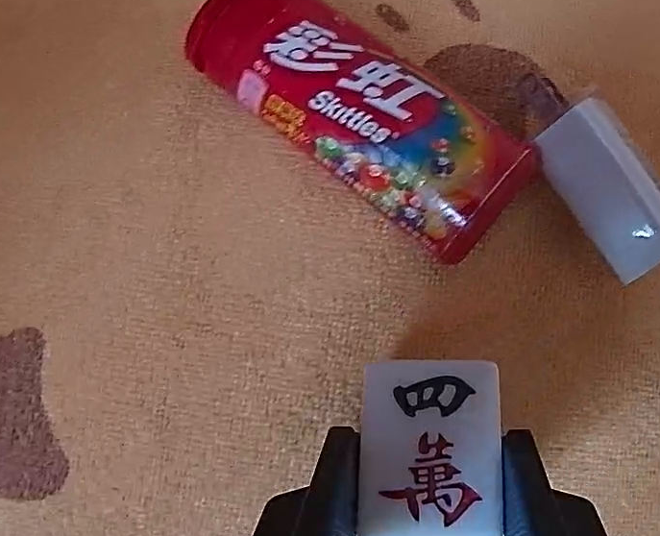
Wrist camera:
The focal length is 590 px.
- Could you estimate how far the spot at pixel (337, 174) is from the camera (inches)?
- ~5.5 inches
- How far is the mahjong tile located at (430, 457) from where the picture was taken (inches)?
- ~4.3 inches
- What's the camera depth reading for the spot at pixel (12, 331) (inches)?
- ~5.5 inches
